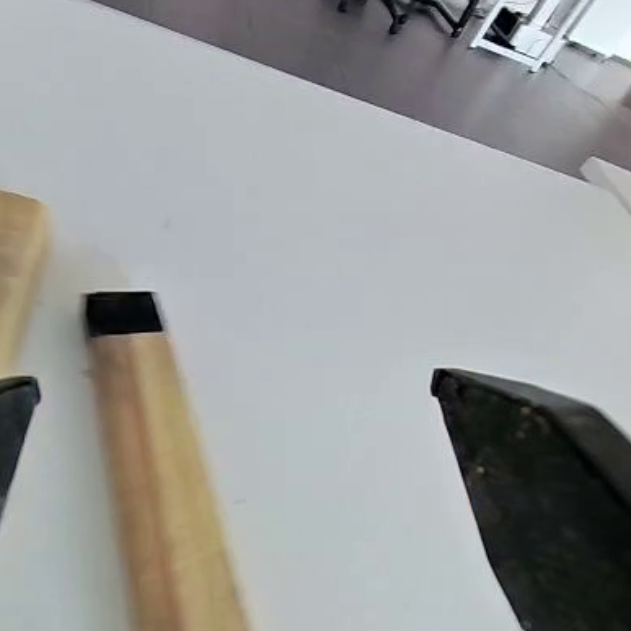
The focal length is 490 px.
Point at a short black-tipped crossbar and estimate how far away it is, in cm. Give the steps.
Location: (160, 519)
Opposite edges: (115, 498), (209, 480)
Size in pixels = sqrt((209 - 115)**2 + (498 - 480)**2) = 96 px
True size ~ 2.7 cm
Distance = focal length * true size / size in pixels = 490 * 2.7 / 96 = 13.8 cm
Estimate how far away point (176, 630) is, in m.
0.120
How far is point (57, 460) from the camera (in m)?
0.150
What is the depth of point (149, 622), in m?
0.126
